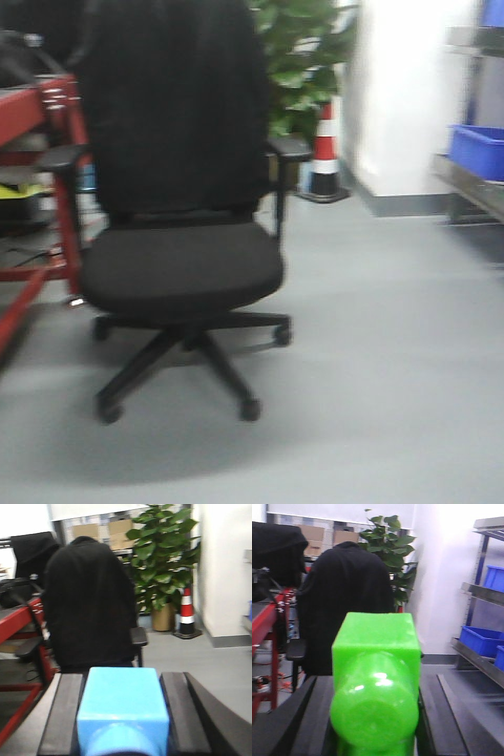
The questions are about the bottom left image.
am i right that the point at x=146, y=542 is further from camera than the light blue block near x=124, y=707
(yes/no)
yes
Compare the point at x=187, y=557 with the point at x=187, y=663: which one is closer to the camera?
the point at x=187, y=663
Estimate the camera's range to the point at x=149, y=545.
approximately 2.45 meters
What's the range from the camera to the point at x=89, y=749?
approximately 0.08 meters
